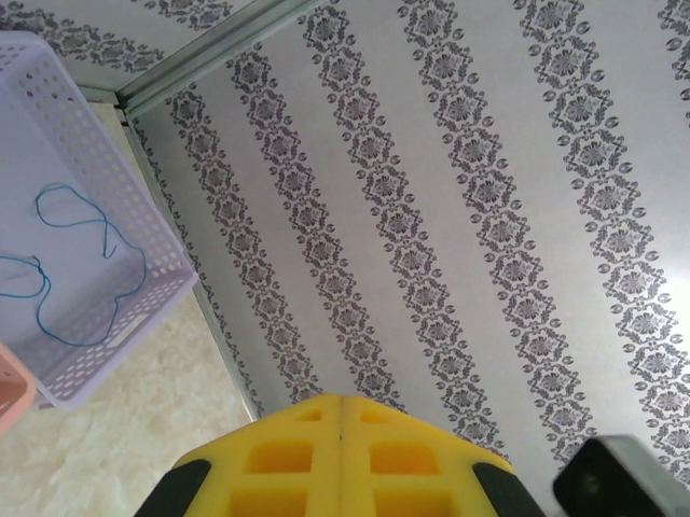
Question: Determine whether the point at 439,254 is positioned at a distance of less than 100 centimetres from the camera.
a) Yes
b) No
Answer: a

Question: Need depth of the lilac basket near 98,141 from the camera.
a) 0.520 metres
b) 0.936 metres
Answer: a

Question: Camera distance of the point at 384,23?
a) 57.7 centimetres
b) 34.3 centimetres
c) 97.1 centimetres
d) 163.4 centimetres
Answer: a

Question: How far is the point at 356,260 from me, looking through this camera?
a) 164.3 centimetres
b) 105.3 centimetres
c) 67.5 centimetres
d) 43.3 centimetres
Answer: c

